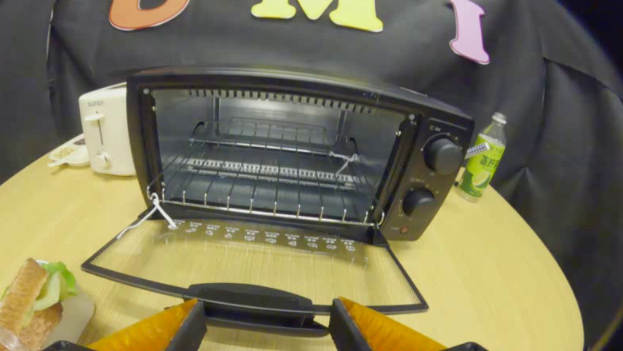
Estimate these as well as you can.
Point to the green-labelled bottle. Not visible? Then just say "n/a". (482,160)
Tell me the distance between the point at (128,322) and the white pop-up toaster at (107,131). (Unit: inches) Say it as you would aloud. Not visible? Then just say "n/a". Eleven inches.
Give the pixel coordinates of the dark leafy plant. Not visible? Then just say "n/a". n/a
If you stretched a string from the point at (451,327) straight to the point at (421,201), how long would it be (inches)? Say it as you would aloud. Six inches.
